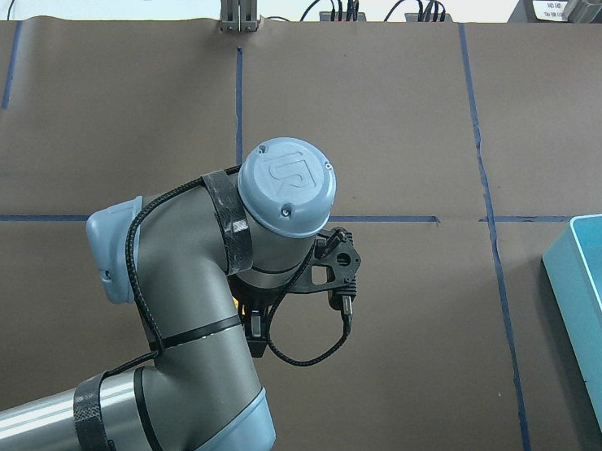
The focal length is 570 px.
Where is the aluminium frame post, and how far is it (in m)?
(237, 12), 0.988 m
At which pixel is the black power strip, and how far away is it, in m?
(433, 13), 1.127 m
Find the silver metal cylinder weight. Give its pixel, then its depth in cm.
(582, 8), 107.9 cm
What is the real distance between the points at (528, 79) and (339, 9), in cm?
38.6
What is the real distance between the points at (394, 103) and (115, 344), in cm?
61.6
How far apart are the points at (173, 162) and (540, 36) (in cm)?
70.2
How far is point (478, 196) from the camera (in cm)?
91.6
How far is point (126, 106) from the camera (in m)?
0.97
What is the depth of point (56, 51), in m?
1.01
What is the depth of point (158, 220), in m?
0.42
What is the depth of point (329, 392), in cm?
80.0
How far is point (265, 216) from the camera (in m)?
0.43
